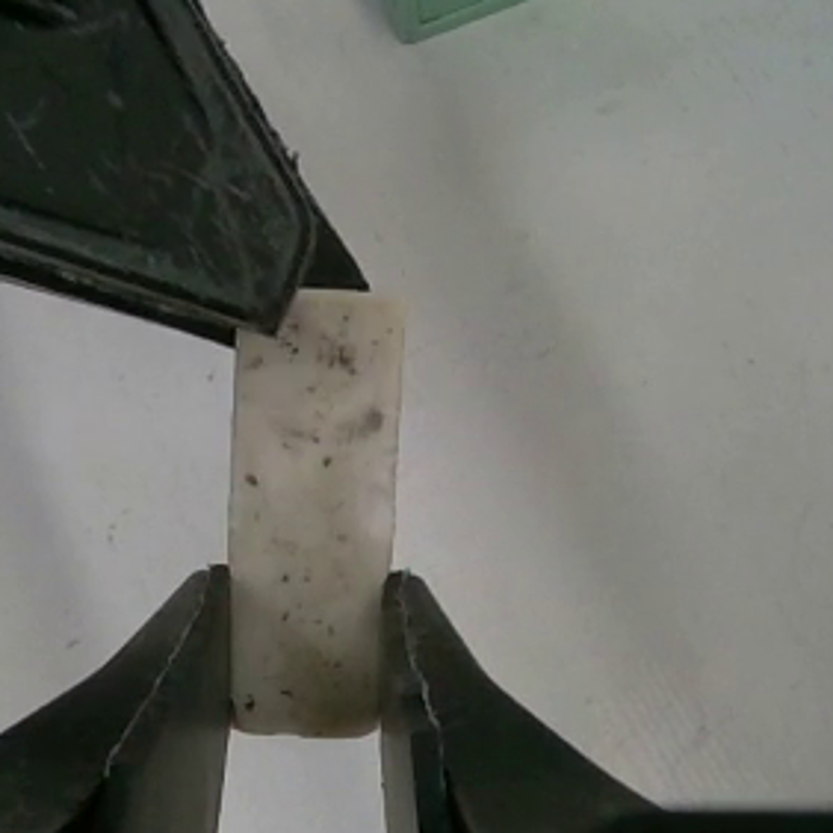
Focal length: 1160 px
Input: Hey, how wide's the small white eraser at (320, 382)?
Output: about 2.1cm
Input: How much length does the small white eraser at (320, 382) have?
Output: about 5.6cm
